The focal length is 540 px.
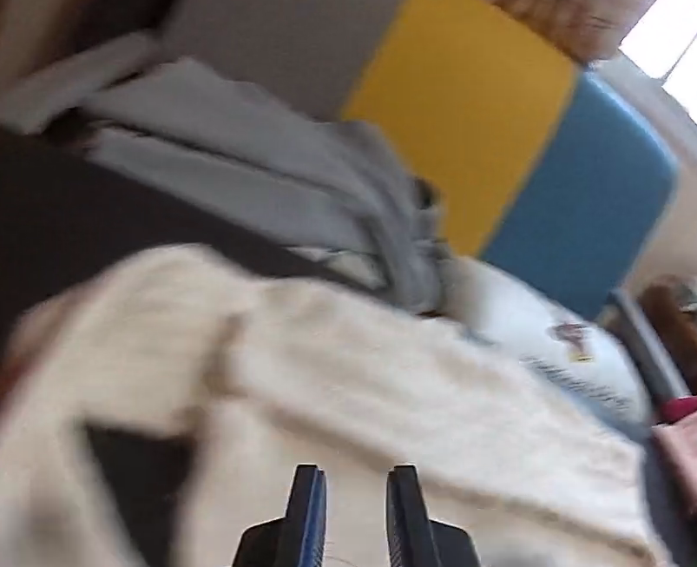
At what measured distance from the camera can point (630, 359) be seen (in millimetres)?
1078

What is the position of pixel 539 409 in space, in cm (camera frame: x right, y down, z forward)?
(18.3, 11.7, 48.1)

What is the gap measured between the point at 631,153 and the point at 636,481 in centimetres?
80.0

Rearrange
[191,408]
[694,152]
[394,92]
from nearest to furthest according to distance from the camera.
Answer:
[191,408], [394,92], [694,152]

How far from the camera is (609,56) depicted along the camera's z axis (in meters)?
0.976

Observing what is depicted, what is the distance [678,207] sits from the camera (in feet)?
4.386

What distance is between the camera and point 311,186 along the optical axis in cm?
75.9

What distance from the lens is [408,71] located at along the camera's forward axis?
92.6 cm

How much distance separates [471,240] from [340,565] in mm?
863

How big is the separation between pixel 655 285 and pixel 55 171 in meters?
1.578

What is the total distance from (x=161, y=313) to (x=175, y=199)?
0.633 ft

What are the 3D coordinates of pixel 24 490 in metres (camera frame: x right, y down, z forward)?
(-0.149, 0.090, 0.200)

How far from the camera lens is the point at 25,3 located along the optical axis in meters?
0.977

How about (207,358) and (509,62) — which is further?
(509,62)

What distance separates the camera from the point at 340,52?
0.903 metres

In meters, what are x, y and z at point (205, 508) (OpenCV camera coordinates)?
(-0.073, 0.112, 0.248)

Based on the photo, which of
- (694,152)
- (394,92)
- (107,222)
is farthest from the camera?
(694,152)

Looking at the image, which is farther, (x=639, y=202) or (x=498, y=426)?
(x=639, y=202)

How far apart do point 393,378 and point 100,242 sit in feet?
0.823

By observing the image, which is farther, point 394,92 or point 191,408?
point 394,92

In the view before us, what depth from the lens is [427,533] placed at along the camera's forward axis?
92 mm

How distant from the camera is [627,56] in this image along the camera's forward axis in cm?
118.7

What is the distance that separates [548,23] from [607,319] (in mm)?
692
